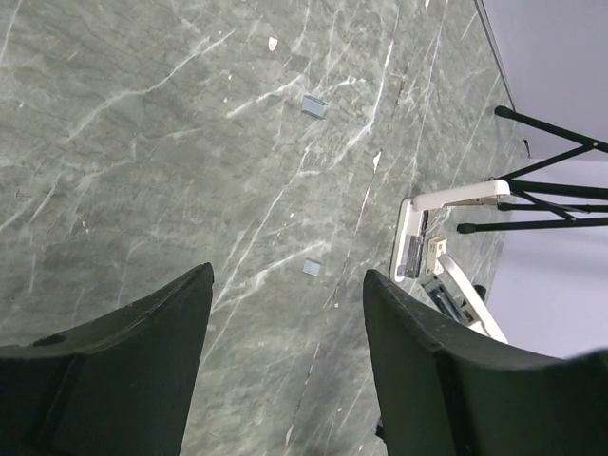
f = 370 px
the small grey ridged block at (313,106) left-right relation to gripper: right
TCP to the small grey ridged block at (313,106) along tool axis (mm): 204
